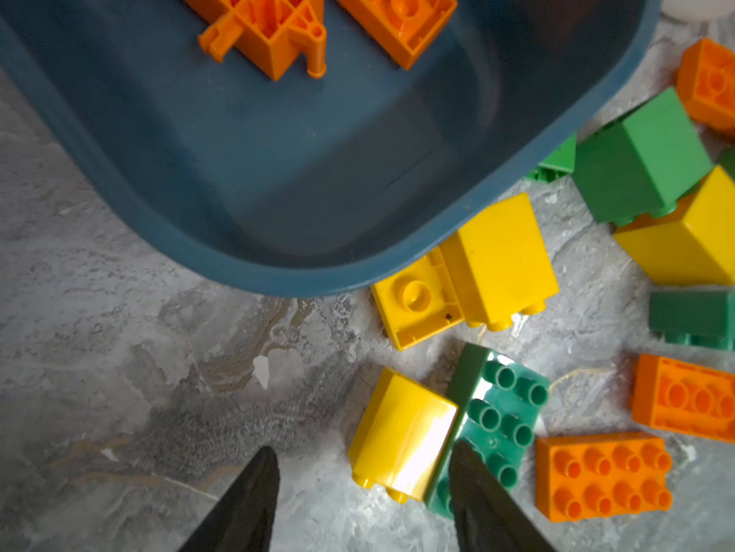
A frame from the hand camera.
Looking at this photo, what's the depth of the point at 204,336? A rough figure will do.

5 inches

Depth estimate for the point at 259,83, please. A rough figure will do.

5 inches

How far away does the point at 475,203 sit from the point where this was shot? A rough figure will do.

3 inches

Taking depth into account, what's the distance between the point at 259,83 and the point at 204,336? A rough figure will do.

4 inches

depth from camera for the point at 670,117
A rough figure will do.

5 inches

How far away does the point at 489,411 sit from the point where this was shot? A rough figure will do.

5 inches

